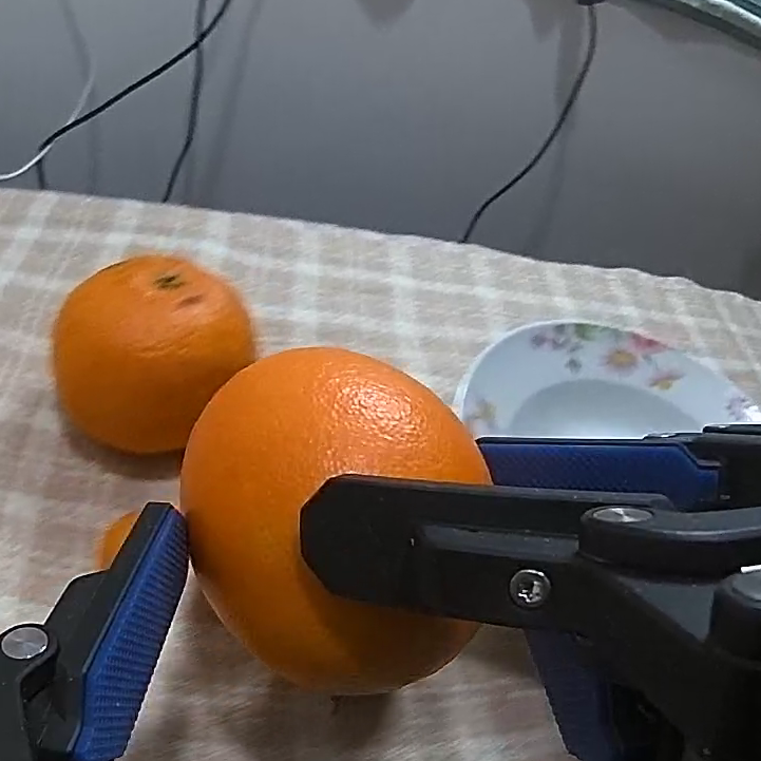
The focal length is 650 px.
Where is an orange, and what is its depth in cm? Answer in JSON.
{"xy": [156, 333], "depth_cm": 20.0}
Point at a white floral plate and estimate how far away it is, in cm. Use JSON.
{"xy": [555, 380], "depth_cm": 27.3}
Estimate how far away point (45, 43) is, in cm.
41.7
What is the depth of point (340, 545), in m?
0.095
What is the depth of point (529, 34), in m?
0.442
